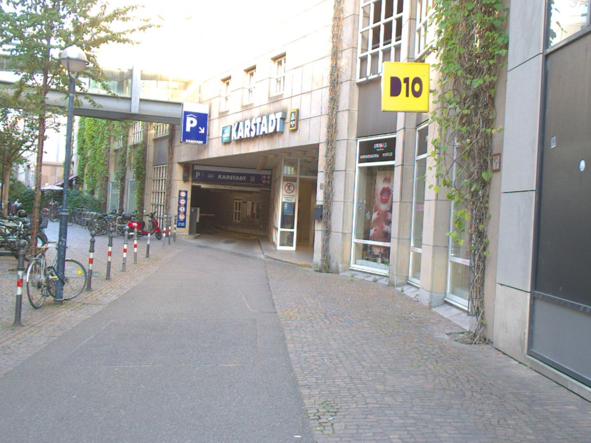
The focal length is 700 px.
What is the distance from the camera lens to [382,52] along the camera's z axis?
54.1ft

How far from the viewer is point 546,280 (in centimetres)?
705

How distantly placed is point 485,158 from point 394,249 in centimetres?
657

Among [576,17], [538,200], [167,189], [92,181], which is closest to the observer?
[576,17]

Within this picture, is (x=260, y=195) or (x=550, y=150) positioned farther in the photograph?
(x=260, y=195)

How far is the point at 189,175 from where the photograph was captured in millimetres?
31450

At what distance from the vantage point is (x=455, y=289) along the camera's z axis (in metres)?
11.8

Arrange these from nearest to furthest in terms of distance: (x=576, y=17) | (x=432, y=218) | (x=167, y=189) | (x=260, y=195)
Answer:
(x=576, y=17) → (x=432, y=218) → (x=167, y=189) → (x=260, y=195)

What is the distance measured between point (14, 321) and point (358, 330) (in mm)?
4612

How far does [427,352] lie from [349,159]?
10178 mm

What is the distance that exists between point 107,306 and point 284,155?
11774mm

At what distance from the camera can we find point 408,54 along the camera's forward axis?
14.8m

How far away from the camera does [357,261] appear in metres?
17.7

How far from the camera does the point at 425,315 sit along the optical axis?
35.9 feet

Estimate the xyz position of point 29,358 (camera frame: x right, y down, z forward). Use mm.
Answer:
(-2796, 1374, 7476)

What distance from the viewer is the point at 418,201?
14582mm

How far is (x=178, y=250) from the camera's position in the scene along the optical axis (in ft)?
81.2

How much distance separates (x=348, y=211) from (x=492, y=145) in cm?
892

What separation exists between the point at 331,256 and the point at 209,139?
1111cm

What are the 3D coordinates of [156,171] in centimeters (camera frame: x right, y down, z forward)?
(-724, -247, 3651)

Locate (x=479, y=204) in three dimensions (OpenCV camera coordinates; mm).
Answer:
(2350, -209, 8896)

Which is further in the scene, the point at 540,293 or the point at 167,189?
the point at 167,189

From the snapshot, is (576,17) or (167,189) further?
(167,189)
